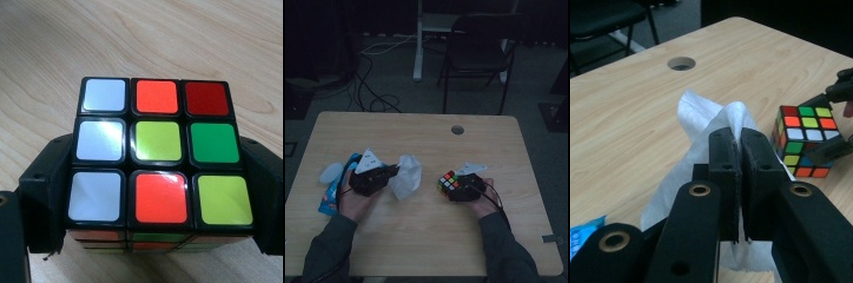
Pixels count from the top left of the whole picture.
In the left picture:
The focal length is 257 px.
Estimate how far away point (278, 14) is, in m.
0.205
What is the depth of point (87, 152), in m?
0.070
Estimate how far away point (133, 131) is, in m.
0.073
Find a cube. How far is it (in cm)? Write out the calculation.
Pixel: (159, 154)
Edge pixels: (72, 164), (242, 168)
Apparent size = √((242 − 72)² + (168 − 164)²) = 170 px
Actual size ≈ 4.6 cm
Distance = focal length × actual size / apparent size = 257 × 4.6 / 170 = 7.0 cm
